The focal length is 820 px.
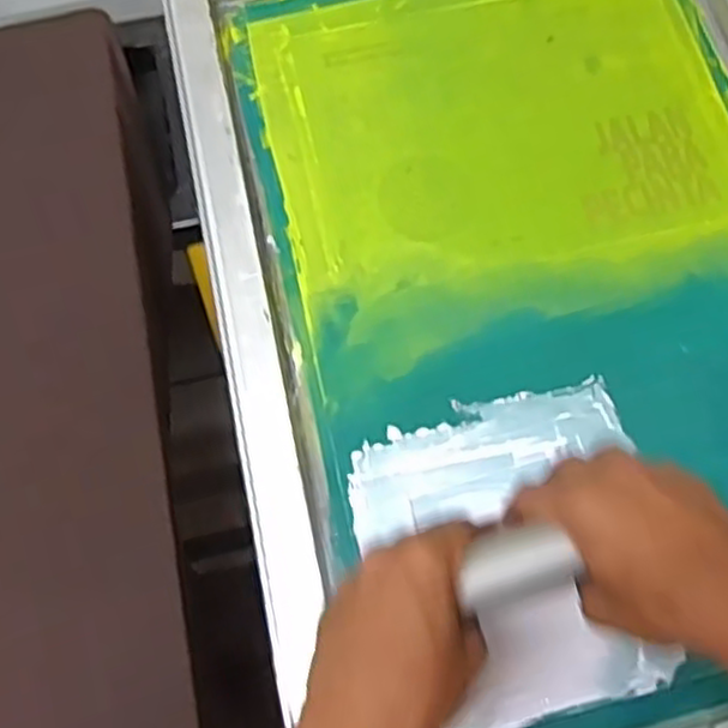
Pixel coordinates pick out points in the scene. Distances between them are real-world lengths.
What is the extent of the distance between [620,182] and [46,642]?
517 millimetres

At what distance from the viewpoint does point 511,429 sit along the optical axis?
54.7 cm

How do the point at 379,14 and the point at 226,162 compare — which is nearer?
the point at 226,162

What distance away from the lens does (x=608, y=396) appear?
0.55 m

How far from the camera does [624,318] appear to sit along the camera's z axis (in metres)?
0.56

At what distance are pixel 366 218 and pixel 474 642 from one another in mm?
330

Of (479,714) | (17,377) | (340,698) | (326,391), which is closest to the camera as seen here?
(340,698)

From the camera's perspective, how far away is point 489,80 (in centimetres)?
63.6

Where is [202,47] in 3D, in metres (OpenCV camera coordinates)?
(-0.122, -0.244, 0.633)

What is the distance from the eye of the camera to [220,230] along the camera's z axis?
22.76 inches

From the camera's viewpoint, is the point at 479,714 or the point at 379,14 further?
the point at 379,14

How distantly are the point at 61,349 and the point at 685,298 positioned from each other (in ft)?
1.52

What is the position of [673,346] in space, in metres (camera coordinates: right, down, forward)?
(0.216, -0.013, 0.554)

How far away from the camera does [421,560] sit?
0.37 metres

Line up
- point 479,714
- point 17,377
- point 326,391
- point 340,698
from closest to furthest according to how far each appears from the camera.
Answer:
point 340,698
point 479,714
point 326,391
point 17,377

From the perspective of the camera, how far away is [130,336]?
2.204ft

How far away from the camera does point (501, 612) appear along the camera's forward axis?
491 mm

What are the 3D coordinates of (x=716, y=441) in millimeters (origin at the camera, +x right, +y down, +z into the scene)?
(237, 52, 534)

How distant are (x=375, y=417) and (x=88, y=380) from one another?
0.790 ft

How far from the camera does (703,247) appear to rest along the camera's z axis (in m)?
0.58

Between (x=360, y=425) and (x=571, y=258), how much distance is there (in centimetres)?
19.6

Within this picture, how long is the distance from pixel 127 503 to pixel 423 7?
45.9 centimetres

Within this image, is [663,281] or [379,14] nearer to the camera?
[663,281]
